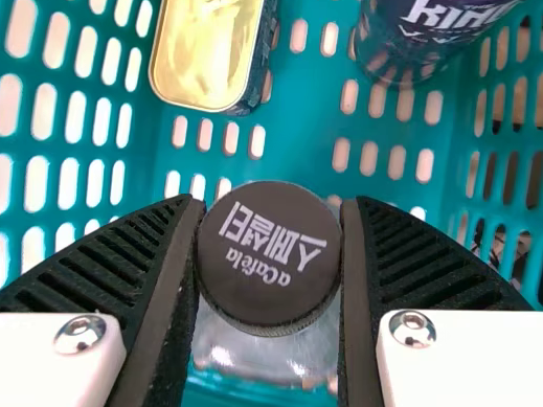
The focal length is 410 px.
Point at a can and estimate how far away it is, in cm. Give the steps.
Location: (217, 17)
Opposite edges: (161, 6), (274, 28)
Size in the image = √((274 - 161)² + (28 - 6)²) = 115 px
True size ≈ 6.5 cm
Depth = focal length × true size / size in the image = 410 × 6.5 / 115 = 23.2 cm
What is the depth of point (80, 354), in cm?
6.2
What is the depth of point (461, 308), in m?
0.079
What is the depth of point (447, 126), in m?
0.258
